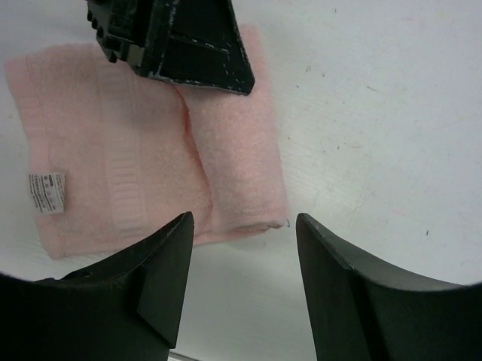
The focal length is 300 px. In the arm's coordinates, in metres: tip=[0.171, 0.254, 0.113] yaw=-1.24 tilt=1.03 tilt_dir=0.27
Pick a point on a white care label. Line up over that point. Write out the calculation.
White care label: at (47, 187)
Going straight down, the gripper lands at: (238, 222)
Gap right in the picture ≈ -0.145 m
Gap up in the picture ≈ 0.027 m
Picture right, in the arm's axes = (cos(yaw), sin(yaw)) = (cos(-1.24), sin(-1.24)) = (0.325, -0.946)
Picture up, in the arm's axes = (-sin(yaw), cos(yaw)) = (0.946, 0.325)
Move = gap right * picture right + gap up * picture up = -0.145 * (0.325, -0.946) + 0.027 * (0.946, 0.325) = (-0.022, 0.146) m
Target = tip + move = (0.171, 0.254) + (-0.022, 0.146) = (0.149, 0.400) m
Length of the move = sqrt((-0.022)^2 + 0.146^2) = 0.148 m
Already lined up (within 0.02 m)? 0.148 >= 0.02, so no
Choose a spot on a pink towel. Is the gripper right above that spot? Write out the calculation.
Pink towel: at (147, 150)
Going straight down, the gripper lands at: (238, 222)
Gap right in the picture ≈ -0.073 m
Gap up in the picture ≈ 0.060 m
Picture right, in the arm's axes = (cos(yaw), sin(yaw)) = (cos(-1.24), sin(-1.24)) = (0.325, -0.946)
Picture up, in the arm's axes = (-sin(yaw), cos(yaw)) = (0.946, 0.325)
Move = gap right * picture right + gap up * picture up = -0.073 * (0.325, -0.946) + 0.060 * (0.946, 0.325) = (0.033, 0.089) m
Target = tip + move = (0.171, 0.254) + (0.033, 0.089) = (0.204, 0.343) m
Length of the move = sqrt(0.033^2 + 0.089^2) = 0.095 m
Lined up (within 0.02 m)? 0.095 >= 0.02, so no
